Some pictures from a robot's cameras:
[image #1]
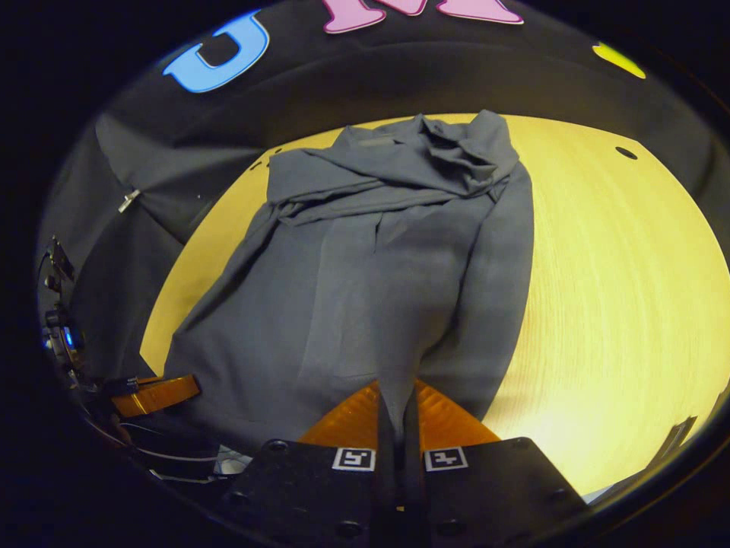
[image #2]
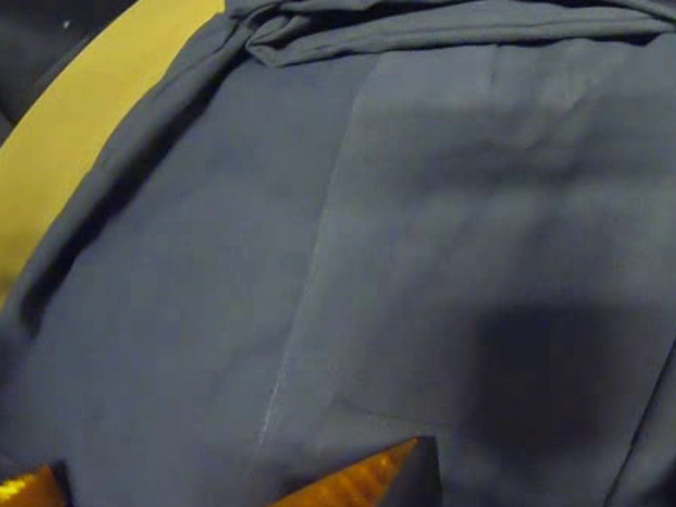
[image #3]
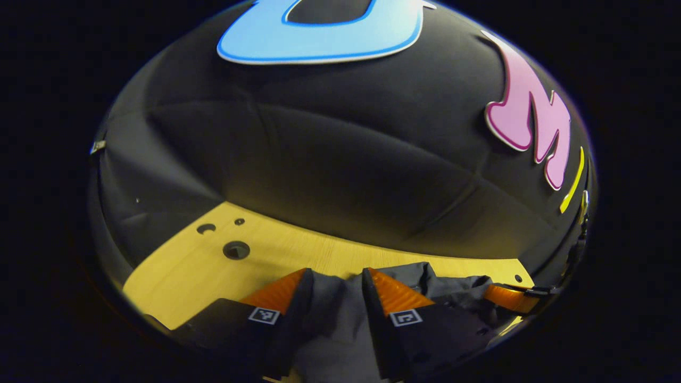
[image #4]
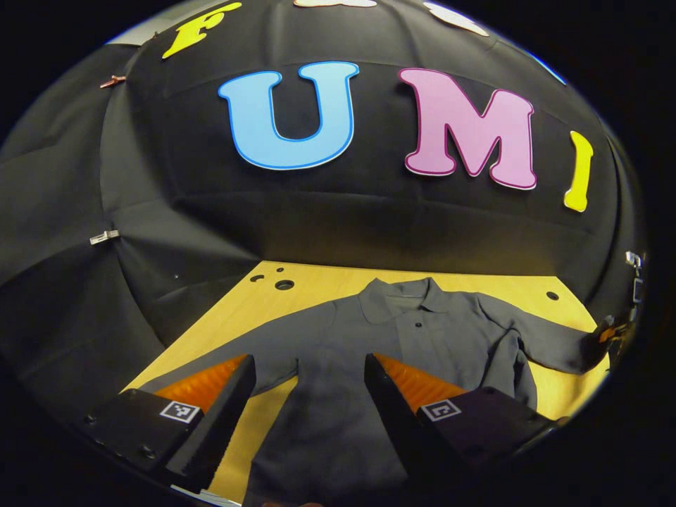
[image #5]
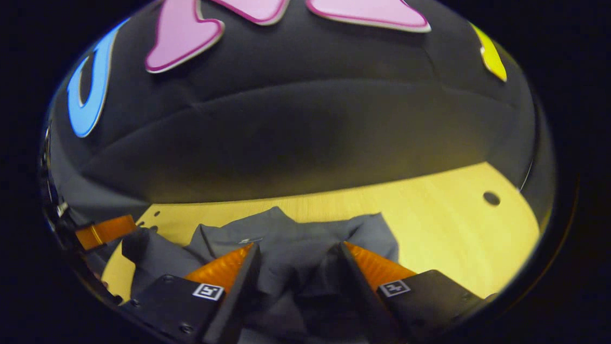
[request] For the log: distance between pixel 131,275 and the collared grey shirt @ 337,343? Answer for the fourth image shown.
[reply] It's about 0.690 metres.
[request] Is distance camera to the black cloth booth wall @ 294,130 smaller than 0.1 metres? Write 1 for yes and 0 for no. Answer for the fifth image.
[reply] 0
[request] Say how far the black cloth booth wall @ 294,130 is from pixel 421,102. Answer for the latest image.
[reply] About 0.197 metres, straight-line.
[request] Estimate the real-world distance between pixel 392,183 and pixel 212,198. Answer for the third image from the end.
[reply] About 0.430 metres.
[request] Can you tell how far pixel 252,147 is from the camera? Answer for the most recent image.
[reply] That's 0.249 metres.
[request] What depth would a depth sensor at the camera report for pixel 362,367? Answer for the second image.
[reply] Estimated at 0.167 metres.
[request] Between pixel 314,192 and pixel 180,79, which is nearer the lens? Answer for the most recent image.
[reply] Should be pixel 180,79.
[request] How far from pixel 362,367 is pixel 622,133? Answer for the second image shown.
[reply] 0.150 metres or so.
